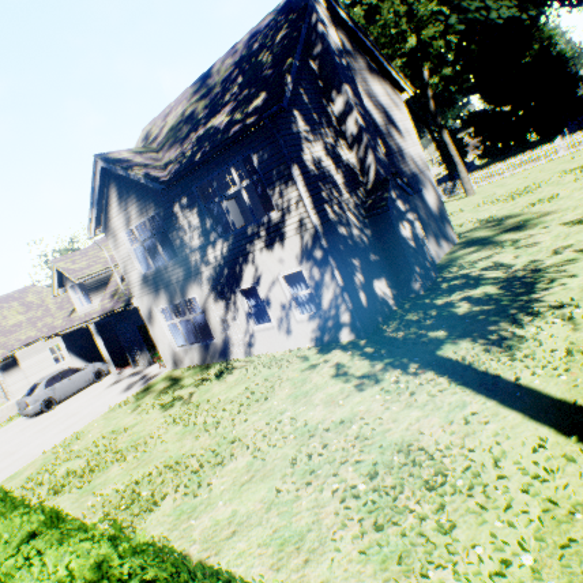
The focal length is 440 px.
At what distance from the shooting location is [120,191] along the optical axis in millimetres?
16572

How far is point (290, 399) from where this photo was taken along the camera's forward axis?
35.4 ft

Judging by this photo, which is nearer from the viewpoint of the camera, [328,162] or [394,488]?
[394,488]

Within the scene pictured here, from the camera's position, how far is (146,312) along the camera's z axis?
60.9ft

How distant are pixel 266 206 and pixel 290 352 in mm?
4806

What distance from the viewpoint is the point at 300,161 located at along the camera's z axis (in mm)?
12431

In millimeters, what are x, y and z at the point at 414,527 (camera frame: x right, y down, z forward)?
(1445, 2851, 5600)

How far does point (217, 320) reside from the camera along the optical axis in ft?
53.3

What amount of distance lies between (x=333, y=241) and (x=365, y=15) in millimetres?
31163

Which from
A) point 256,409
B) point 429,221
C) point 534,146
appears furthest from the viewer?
point 534,146

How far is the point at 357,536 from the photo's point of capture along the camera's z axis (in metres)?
5.76

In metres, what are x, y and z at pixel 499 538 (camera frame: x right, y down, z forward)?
(2.18, 2.64, 5.08)

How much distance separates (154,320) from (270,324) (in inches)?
251

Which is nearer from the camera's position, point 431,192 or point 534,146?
point 431,192

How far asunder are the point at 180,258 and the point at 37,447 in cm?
895

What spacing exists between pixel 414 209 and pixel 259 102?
830 cm

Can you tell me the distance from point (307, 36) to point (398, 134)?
19.8ft

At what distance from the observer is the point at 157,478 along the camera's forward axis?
9.38 m

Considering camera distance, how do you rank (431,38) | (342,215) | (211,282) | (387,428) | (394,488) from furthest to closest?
(431,38), (211,282), (342,215), (387,428), (394,488)

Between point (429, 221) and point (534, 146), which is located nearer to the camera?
point (429, 221)

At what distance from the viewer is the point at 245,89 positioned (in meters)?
13.8

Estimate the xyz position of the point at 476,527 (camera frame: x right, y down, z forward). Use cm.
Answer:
(203, 266, 531)

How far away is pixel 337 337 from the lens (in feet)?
44.6
